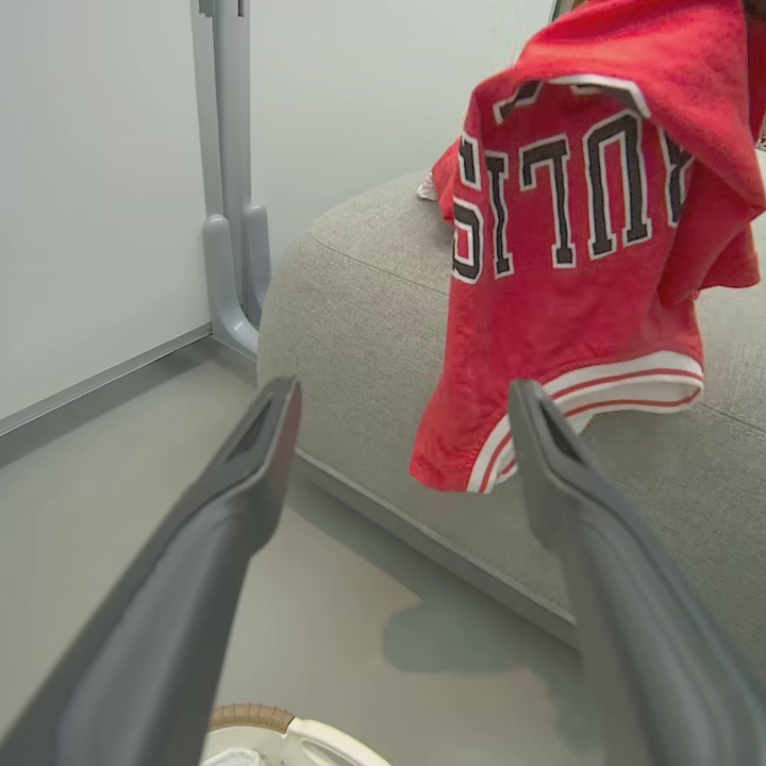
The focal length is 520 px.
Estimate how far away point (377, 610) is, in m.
0.523
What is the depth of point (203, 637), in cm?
6.2
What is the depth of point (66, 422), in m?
0.657
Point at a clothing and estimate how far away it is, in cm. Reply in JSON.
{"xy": [594, 179], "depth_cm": 21.7}
